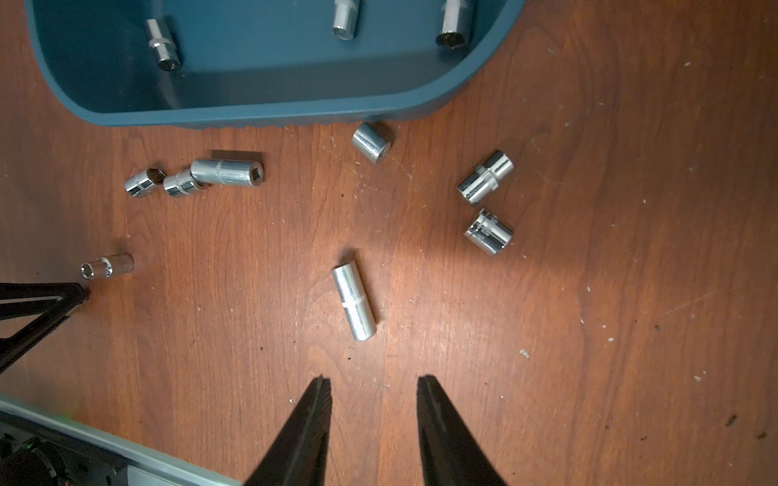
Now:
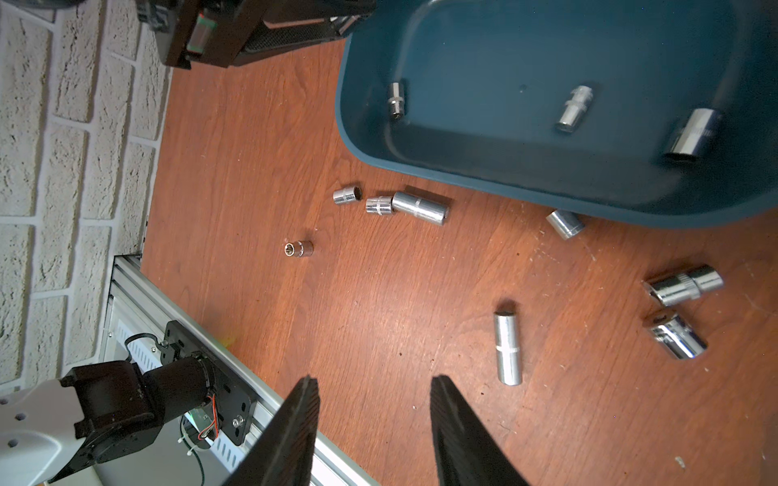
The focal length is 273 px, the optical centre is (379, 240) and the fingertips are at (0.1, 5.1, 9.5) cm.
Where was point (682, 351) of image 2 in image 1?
[495, 243]
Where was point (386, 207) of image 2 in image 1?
[189, 183]
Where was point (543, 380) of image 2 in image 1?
[398, 321]
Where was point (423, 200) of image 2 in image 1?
[225, 162]
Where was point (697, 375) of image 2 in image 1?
[518, 265]
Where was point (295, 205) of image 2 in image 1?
[95, 213]
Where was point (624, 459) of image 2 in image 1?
[482, 371]
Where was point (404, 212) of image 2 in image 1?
[214, 183]
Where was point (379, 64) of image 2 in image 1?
[120, 0]
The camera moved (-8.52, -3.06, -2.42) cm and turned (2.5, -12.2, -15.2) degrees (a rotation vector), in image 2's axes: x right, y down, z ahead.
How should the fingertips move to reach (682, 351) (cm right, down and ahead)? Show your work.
Same point in image 1: (495, 243)
Lens distortion: small
Without the rotation = (495, 243) rotated by (-2.5, 12.2, 15.2) degrees = (564, 299)
Shift in x = 564 - 682 = -118 px
Pixels from centre = 564 - 379 = 185 px
Depth = (focal length × move right - pixels from centre × move ahead) / shift = (273 × (-8.52) - 185 × (-2.42)) / (-118) = (-2325.96 - (-447.7)) / (-118) = -1878.26 / (-118) = 15.9 cm
Right of the camera ≈ 17.7 cm
Down from the camera ≈ 6.0 cm
From the fingertips = (right, down, depth) - fingertips = (17.7, 6.0, 15.9) - (0.1, 5.1, 9.5) = (17.6, 0.9, 6.4) cm
Between the fingers? no
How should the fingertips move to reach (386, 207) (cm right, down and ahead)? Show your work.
Same point in image 1: (189, 183)
Lens distortion: small
Without the rotation = (189, 183) rotated by (-2.5, 12.2, 15.2) degrees = (283, 165)
Shift in x = 283 - 386 = -103 px
Pixels from centre = 283 - 379 = -96 px
Depth = (focal length × move right - pixels from centre × move ahead) / shift = (273 × (-8.52) - (-96) × (-2.42)) / (-103) = (-2325.96 - 232.32) / (-103) = -2558.28 / (-103) = 24.8 cm
Right of the camera = (x - centre x) × depth / focal length = (386 - 379) × 24.8 / 273 = 0.6 cm
Down from the camera = (y - centre y) × depth / focal length = (207 - 240) × 24.8 / 273 = -3.0 cm
From the fingertips = (right, down, depth) - fingertips = (0.6, -3.0, 24.8) - (0.1, 5.1, 9.5) = (0.5, -8.1, 15.3) cm
Between the fingers? no
